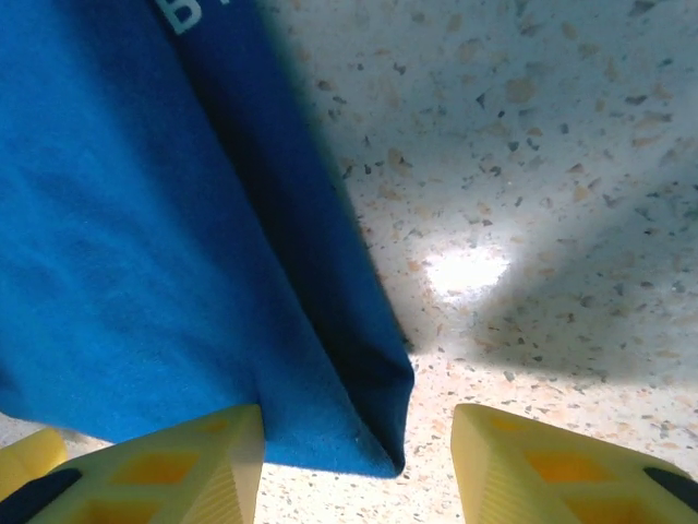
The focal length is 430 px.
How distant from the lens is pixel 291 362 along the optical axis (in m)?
0.099

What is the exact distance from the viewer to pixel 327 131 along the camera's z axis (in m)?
0.084

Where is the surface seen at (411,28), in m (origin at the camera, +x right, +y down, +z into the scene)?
(0.010, -0.038, 0.068)

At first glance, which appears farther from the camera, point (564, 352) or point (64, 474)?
point (564, 352)

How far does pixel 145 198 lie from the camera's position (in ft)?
0.306

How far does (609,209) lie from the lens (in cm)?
7.2

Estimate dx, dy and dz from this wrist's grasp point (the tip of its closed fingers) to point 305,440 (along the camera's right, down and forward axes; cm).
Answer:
(-1.2, 0.8, 1.2)

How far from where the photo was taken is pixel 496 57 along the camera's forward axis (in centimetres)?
6.6

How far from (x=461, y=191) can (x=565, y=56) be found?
2.7cm

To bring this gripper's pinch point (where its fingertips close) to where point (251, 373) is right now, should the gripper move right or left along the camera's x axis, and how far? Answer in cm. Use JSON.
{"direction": "left", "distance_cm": 2.7}

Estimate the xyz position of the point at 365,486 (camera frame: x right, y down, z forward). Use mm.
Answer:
(5, 78, 150)

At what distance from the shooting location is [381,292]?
3.94 inches

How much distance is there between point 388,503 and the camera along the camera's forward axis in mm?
152

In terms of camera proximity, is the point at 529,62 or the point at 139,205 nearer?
the point at 529,62

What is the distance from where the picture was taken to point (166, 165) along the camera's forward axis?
3.40 inches

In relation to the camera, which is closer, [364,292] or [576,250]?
[576,250]

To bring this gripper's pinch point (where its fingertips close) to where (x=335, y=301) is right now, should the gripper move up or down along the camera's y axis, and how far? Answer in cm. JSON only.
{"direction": "up", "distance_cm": 2.6}

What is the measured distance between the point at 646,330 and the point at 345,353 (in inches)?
2.53

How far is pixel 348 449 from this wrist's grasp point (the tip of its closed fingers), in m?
0.011

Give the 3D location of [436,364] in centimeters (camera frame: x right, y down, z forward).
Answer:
(2.1, 2.4, 10.6)

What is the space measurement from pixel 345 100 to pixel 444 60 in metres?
0.019

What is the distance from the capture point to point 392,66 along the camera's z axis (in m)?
0.073

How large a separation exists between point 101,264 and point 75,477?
0.071 m

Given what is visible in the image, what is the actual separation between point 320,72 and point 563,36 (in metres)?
0.040

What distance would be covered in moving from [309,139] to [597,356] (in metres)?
0.074
